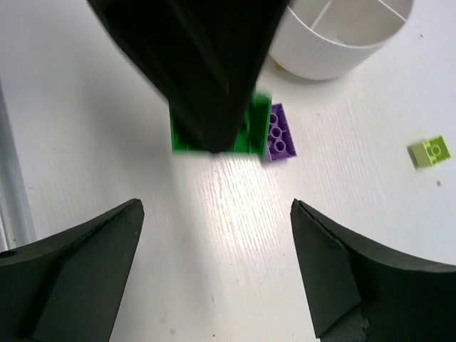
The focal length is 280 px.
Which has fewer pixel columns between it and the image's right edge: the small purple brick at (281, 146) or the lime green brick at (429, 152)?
the lime green brick
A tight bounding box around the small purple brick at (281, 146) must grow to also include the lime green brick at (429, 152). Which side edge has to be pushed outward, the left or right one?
right
